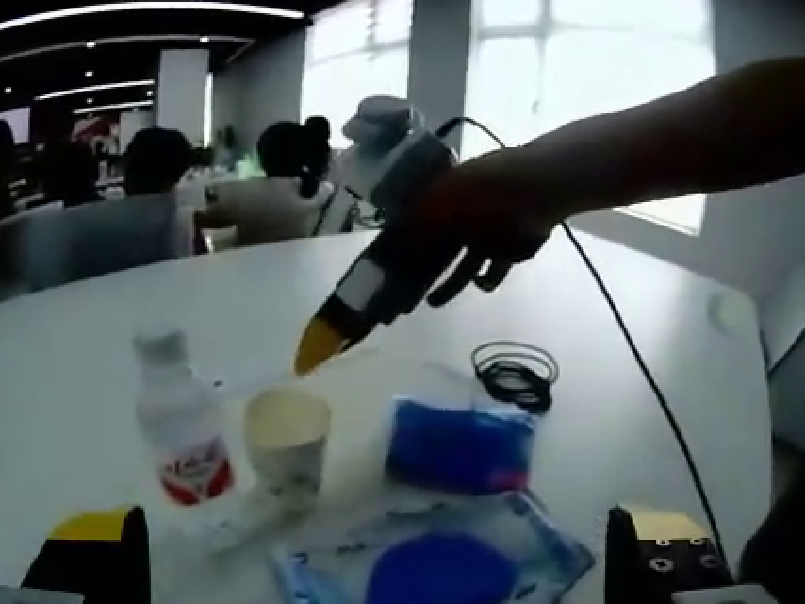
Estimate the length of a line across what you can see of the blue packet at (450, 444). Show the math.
True span ≈ 13.4 cm
Edges: (388, 437), (531, 455)
Span in pixels = √((531 - 388)² + (455 - 437)²) = 144 px
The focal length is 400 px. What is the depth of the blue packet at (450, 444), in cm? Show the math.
Distance = focal length · true span / span in pixels = 400 · 13.4 / 144 = 37.2 cm
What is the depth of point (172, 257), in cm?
95.6
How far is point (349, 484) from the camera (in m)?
0.330
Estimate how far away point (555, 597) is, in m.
0.225
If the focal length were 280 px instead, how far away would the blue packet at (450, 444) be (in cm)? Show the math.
Distance = focal length · true span / span in pixels = 280 · 13.4 / 144 = 26.1 cm
